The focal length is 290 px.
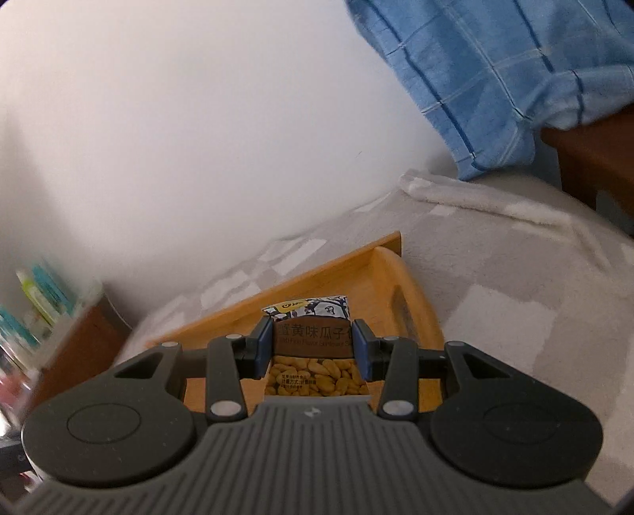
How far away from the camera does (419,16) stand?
285mm

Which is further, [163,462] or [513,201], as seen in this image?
[513,201]

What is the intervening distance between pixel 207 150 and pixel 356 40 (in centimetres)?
32.5

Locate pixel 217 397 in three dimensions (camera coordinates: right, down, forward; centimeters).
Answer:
(-2.3, 3.4, 6.1)

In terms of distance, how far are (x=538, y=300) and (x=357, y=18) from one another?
0.435 m

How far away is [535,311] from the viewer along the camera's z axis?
0.159 metres

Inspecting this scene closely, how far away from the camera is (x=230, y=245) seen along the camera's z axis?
1.905 ft

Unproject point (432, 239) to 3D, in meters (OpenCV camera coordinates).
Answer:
(0.127, -0.012, 0.297)

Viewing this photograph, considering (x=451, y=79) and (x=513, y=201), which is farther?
(x=451, y=79)

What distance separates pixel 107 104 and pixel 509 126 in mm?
704

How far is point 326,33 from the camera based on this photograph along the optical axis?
38.1 cm

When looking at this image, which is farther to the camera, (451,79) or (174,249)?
(174,249)

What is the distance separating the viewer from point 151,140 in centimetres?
47.7

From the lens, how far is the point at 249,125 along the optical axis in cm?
46.8

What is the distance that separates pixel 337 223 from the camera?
1.591 feet

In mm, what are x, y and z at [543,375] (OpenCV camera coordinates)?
(135, 73, 122)

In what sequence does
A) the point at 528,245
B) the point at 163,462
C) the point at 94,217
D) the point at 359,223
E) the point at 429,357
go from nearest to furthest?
the point at 163,462 < the point at 429,357 < the point at 528,245 < the point at 359,223 < the point at 94,217

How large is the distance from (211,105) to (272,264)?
0.981 feet

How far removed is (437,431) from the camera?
0.153ft

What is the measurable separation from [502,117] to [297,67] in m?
0.328

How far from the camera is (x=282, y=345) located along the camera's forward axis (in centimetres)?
11.8

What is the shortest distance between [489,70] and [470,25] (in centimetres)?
7.3

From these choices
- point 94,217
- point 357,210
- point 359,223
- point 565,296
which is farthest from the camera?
point 94,217
